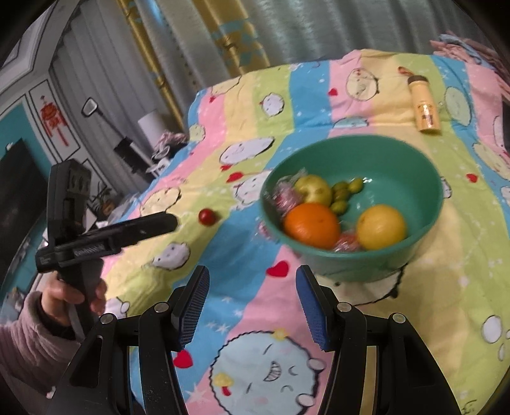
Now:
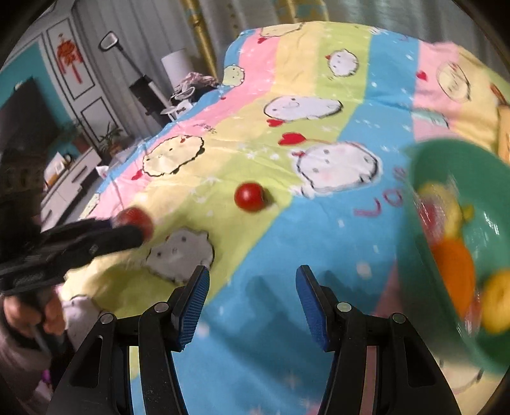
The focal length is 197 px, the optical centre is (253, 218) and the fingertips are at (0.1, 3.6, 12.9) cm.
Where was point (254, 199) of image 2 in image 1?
[208, 217]
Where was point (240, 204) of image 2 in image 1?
[201, 222]
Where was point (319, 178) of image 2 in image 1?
[248, 197]
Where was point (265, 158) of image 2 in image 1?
[218, 193]
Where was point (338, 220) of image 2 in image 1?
[255, 218]
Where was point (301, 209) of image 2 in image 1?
[235, 217]
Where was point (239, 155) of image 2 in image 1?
[202, 195]
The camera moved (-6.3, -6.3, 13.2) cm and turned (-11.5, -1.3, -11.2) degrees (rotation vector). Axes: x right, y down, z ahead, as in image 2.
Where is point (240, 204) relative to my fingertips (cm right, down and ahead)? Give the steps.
Same point in image 1: (201, 222)
Lens distortion: small
With the camera's turn undone = (201, 222) rotated by (11.5, 1.3, 11.2) degrees = (209, 172)
Disparity in y = 172 − 204 = -32 px
Pixels from centre = 172 − 218 = -46 px
Depth = (focal length × move down − pixels from centre × move ahead) ÷ disparity = (197 × (-6.3) − (-46) × 13.2) ÷ (-32) = (-1241.1 − (-607.2)) ÷ (-32) = -633.9 ÷ (-32) = 19.8 cm
Right of the camera = (x − centre x) × depth ÷ focal length = (240 − 253) × 19.8 ÷ 197 = -1.3 cm
Down from the camera = (y − centre y) × depth ÷ focal length = (204 − 218) × 19.8 ÷ 197 = -1.4 cm
Offset = (right, down, depth) − fingertips = (-1.3, -1.4, 19.8) − (0.1, 3.6, 12.9) = (-1.4, -5.0, 6.9) cm
If I closed now, would that point be between the fingertips? no
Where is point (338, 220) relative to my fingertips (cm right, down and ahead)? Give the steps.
Same point in image 1: (255, 218)
Lens distortion: small
With the camera's turn undone = (255, 218) rotated by (11.5, 1.3, 11.2) degrees = (263, 179)
Disparity in x = 263 − 338 = -75 px
Pixels from centre = 263 − 253 = 10 px
Depth = (focal length × move right − pixels from centre × move ahead) ÷ disparity = (197 × (-6.3) − 10 × 13.2) ÷ (-75) = (-1241.1 − 132) ÷ (-75) = -1373.1 ÷ (-75) = 18.3 cm
Right of the camera ≈ 8.4 cm
Down from the camera ≈ 0.2 cm
Offset = (right, down, depth) − fingertips = (8.4, 0.2, 18.3) − (0.1, 3.6, 12.9) = (8.3, -3.4, 5.4) cm
If I closed now, would that point be between the fingertips? no
